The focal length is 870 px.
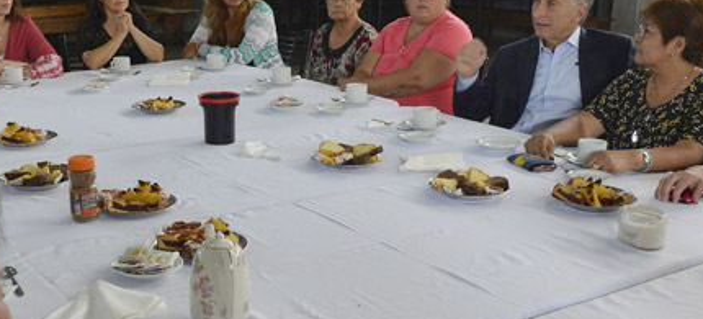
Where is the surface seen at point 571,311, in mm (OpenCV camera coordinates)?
(398, 276, 1592)

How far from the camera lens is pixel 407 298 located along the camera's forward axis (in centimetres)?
162

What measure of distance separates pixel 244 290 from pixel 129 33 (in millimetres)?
3292

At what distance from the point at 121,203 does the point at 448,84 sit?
7.32 ft

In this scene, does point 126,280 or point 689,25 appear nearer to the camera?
point 126,280

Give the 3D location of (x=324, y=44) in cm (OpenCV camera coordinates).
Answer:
(-14, -59, 448)

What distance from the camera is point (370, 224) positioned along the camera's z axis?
6.61 ft

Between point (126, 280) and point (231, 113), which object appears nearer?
point (126, 280)

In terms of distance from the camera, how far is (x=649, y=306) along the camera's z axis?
1608mm

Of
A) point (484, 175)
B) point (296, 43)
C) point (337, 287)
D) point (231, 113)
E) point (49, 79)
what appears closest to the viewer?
point (337, 287)

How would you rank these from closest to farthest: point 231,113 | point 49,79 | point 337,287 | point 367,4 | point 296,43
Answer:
point 337,287 < point 231,113 < point 49,79 < point 296,43 < point 367,4

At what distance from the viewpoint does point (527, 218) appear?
6.84 feet

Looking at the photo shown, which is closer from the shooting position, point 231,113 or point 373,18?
point 231,113

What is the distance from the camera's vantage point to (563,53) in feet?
11.0

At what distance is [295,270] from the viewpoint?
175cm

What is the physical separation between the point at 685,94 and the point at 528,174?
26.1 inches

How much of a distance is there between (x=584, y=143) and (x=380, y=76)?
1.66 metres

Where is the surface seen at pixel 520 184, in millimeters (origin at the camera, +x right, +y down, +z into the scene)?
(456, 67, 2374)

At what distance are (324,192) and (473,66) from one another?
1427 millimetres

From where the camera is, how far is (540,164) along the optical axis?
8.12ft

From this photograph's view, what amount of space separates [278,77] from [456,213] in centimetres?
185

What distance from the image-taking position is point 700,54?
9.14 feet

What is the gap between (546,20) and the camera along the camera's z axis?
3.31 meters
